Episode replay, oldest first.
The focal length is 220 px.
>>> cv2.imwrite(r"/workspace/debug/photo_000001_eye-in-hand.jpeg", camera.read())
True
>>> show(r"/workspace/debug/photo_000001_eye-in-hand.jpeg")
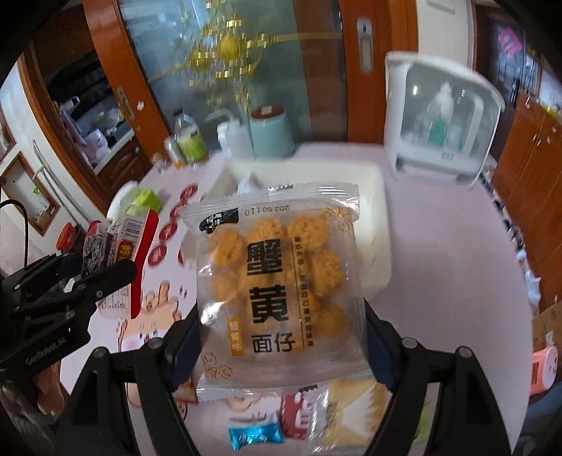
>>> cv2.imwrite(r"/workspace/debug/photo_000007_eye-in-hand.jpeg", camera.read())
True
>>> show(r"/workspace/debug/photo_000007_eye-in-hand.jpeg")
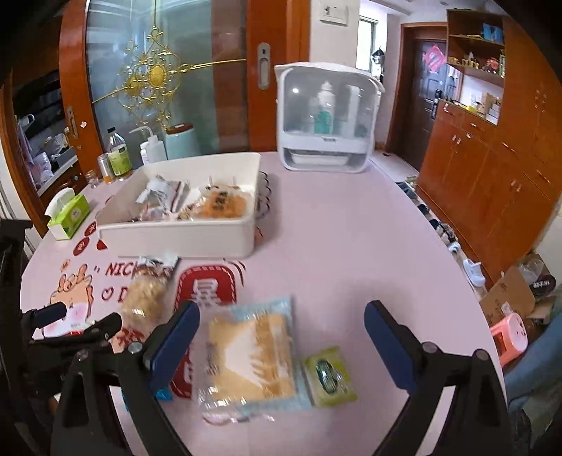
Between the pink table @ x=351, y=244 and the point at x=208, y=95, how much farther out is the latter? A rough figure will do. 18 cm.
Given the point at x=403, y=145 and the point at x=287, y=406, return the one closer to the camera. The point at x=287, y=406.
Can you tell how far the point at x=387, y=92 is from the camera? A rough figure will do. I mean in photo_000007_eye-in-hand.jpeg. 229 cm.
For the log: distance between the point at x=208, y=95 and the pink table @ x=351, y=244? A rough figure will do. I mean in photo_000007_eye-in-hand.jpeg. 63 cm.
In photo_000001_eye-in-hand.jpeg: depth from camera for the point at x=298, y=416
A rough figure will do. 22 cm.
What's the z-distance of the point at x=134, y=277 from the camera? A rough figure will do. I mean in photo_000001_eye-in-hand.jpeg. 13 cm.
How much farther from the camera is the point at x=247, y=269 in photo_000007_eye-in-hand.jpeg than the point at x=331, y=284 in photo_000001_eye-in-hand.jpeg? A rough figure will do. 24 cm.
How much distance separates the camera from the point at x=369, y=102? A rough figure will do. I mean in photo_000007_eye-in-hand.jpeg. 42 cm.
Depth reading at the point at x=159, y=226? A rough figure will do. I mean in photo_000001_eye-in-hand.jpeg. 49 cm.
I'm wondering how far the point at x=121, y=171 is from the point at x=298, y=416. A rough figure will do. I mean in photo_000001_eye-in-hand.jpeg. 168 cm.
